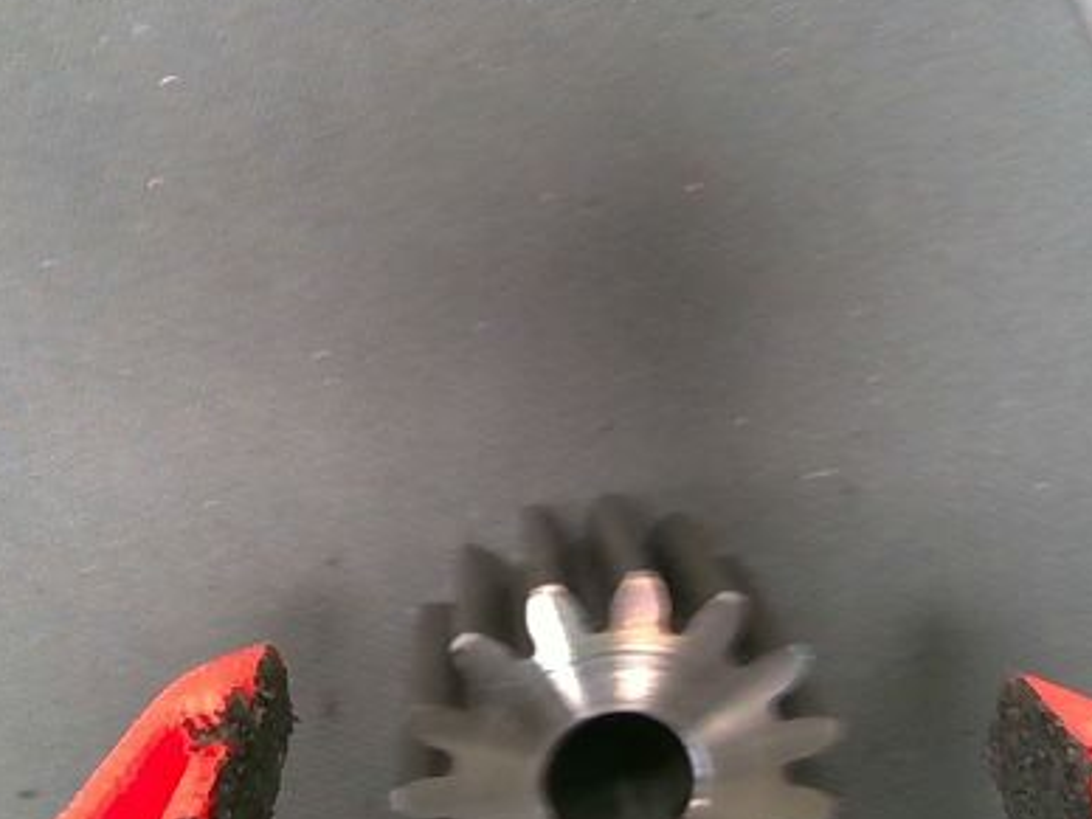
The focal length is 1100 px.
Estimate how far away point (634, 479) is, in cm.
11.8
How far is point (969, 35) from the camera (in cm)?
10.9
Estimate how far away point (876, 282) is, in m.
0.114
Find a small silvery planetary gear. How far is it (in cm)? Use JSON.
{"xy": [614, 783], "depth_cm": 10.5}
